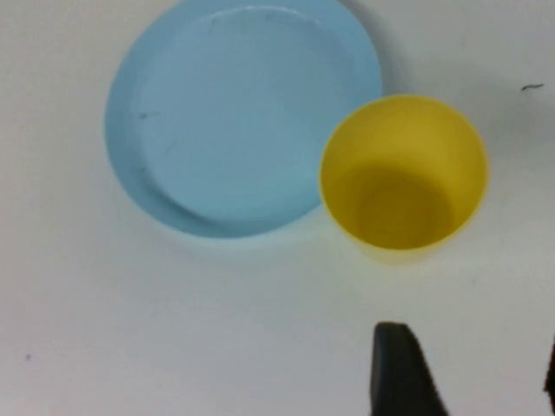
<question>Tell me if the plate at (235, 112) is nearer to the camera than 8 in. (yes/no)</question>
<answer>no</answer>
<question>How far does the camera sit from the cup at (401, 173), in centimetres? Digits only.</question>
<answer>32.9</answer>
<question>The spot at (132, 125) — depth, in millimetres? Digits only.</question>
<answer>387</answer>
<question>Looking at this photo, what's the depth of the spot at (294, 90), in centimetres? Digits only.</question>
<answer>37.3</answer>
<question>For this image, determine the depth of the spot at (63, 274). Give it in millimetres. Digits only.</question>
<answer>371</answer>
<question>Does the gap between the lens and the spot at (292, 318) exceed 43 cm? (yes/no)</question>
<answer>no</answer>
